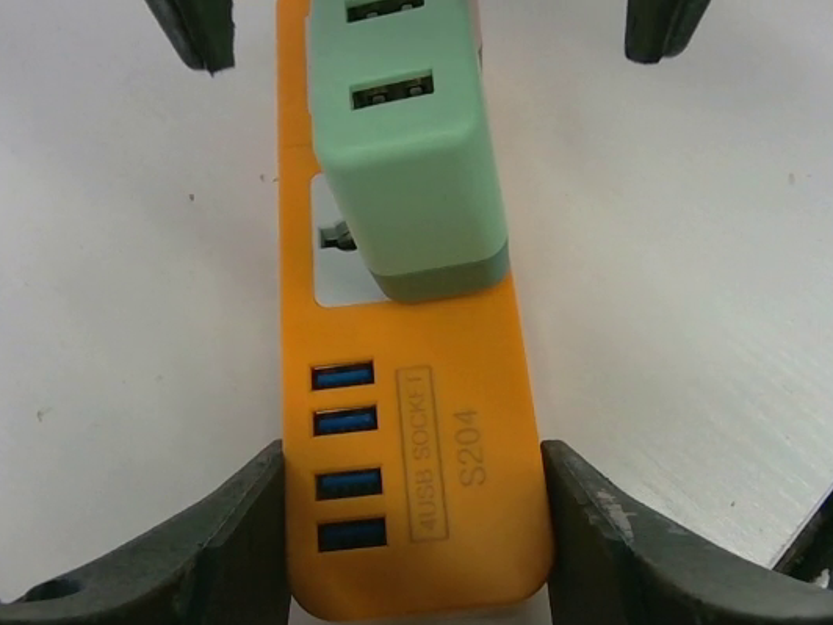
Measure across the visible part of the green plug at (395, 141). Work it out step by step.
Physical span ~ 2.5 cm
Edges: (315, 154), (489, 127)
Span in pixels = sqrt((489 - 315)**2 + (154 - 127)**2) = 176 px
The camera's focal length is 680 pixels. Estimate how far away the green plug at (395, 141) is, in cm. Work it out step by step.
Depth = focal length * physical span / span in pixels = 680 * 2.5 / 176 = 9.7 cm
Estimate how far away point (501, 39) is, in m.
0.200
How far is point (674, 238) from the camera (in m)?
0.173
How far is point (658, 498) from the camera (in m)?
0.150
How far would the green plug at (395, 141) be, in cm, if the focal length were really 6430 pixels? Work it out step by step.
Depth = focal length * physical span / span in pixels = 6430 * 2.5 / 176 = 91.3 cm
